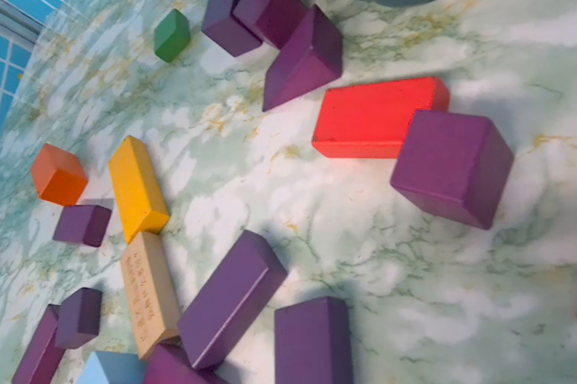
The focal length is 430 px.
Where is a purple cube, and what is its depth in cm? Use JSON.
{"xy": [456, 157], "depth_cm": 14.2}
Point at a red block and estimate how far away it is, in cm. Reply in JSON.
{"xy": [366, 114], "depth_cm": 19.1}
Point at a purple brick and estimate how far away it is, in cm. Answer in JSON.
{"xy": [247, 278], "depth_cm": 20.1}
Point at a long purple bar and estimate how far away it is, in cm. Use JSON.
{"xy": [41, 361], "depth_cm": 29.1}
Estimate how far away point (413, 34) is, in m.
0.210
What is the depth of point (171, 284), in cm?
25.4
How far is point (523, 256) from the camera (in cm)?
14.7
